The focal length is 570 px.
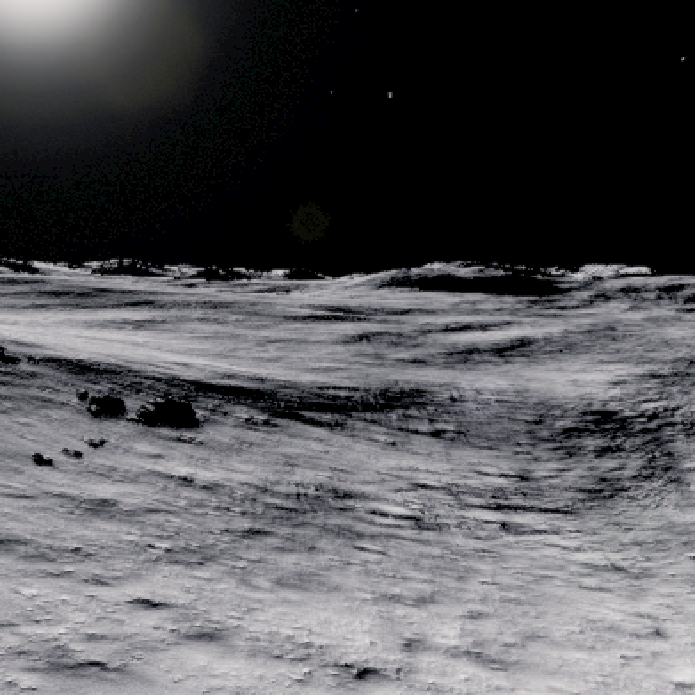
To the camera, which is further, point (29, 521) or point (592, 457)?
point (592, 457)

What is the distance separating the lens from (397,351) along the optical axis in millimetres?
62988

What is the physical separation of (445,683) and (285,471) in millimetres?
12447

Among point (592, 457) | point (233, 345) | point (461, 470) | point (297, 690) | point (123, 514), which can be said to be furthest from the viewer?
point (233, 345)

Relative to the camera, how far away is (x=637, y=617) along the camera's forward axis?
1248 cm

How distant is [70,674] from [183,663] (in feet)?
4.22

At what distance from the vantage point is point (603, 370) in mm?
55725

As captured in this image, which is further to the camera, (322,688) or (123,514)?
(123,514)

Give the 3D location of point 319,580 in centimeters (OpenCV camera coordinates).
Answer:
(-50, 446, 1150)

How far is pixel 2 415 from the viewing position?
1815cm

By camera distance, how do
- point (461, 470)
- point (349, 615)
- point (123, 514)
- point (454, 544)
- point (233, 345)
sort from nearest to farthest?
1. point (349, 615)
2. point (123, 514)
3. point (454, 544)
4. point (461, 470)
5. point (233, 345)

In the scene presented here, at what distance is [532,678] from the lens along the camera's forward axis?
353 inches

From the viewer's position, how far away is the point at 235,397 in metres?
30.9

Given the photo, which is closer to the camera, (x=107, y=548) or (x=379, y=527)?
(x=107, y=548)

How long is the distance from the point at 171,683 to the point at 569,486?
70.5 feet

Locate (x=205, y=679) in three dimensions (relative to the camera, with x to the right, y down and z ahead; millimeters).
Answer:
(-1649, 3903, 7241)

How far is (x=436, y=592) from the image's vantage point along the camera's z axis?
12.2 metres

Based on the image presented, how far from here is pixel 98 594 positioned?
8869 mm

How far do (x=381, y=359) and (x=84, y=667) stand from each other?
48.2m

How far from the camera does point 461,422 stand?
3392 centimetres

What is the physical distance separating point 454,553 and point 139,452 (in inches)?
390

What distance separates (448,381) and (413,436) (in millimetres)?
17199

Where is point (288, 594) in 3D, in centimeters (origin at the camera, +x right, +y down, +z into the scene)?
(-98, 429, 1048)
